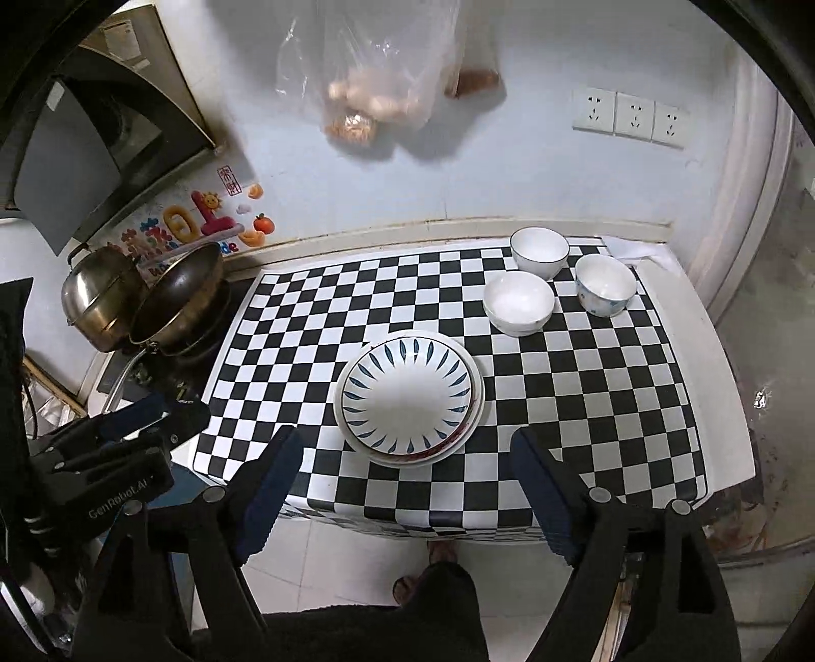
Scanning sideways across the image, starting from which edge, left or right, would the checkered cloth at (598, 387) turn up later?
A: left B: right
A
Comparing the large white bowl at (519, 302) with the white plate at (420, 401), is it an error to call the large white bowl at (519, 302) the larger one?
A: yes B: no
A
